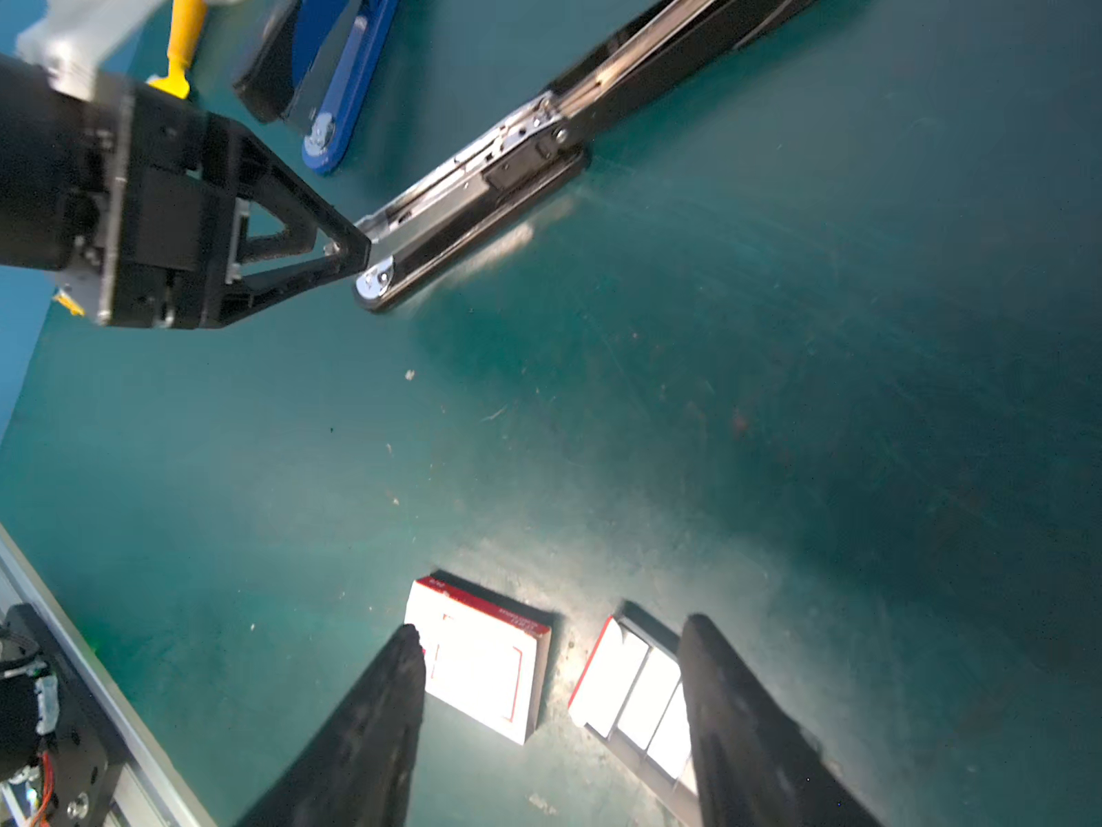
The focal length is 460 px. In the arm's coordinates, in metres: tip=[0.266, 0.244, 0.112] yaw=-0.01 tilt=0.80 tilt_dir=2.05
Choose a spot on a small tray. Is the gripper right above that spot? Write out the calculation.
Small tray: pixel (648, 692)
Going straight down, the gripper lands at: (649, 570)
Offset right in the picture ≈ -0.002 m
Offset up in the picture ≈ -0.039 m
Picture right, in the arm's axes = (cos(yaw), sin(yaw)) = (cos(-0.01), sin(-0.01)) = (1.000, -0.010)
Picture up, in the arm's axes = (-sin(yaw), cos(yaw)) = (0.010, 1.000)
Move = offset right · picture right + offset up · picture up = -0.002 · (1.000, -0.010) + (-0.039) · (0.010, 1.000) = (-0.002, -0.039) m
New position = tip + move = (0.266, 0.244) + (-0.002, -0.039) = (0.264, 0.205) m
Length of the move = √((-0.002)² + (-0.039)²) = 0.039 m
Lined up (within 0.02 m)? 0.039 ≥ 0.02, so no
